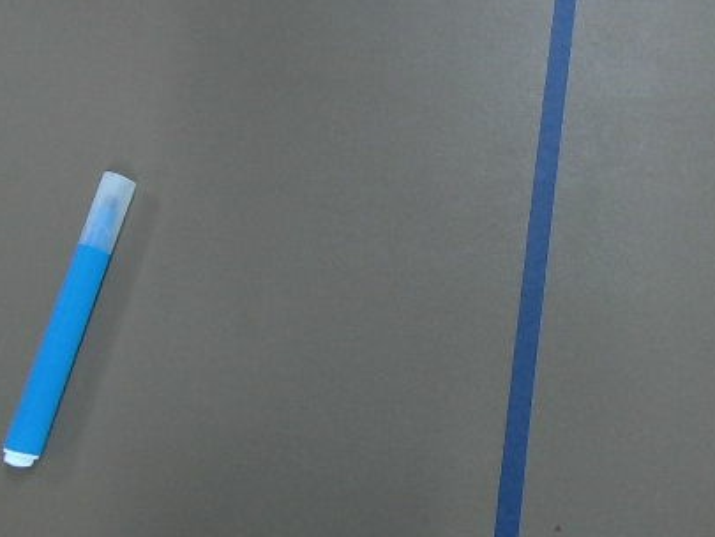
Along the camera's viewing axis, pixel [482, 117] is 38.1 cm out.
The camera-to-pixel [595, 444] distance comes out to 34.3 cm.
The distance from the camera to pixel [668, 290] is 35.6 cm.
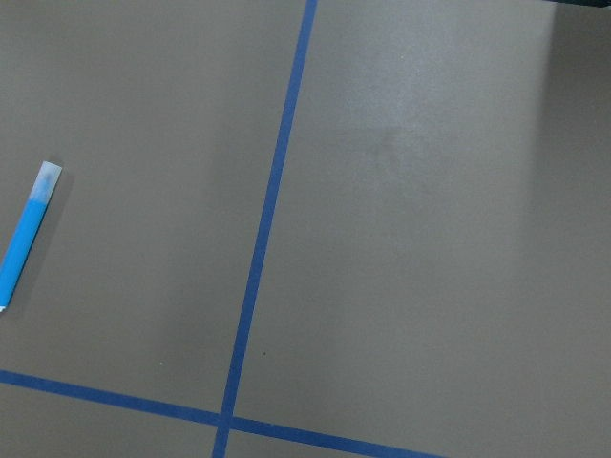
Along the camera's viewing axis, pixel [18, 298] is 37.4 cm out.
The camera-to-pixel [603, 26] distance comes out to 38.8 cm.
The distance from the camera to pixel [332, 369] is 35.3 cm.
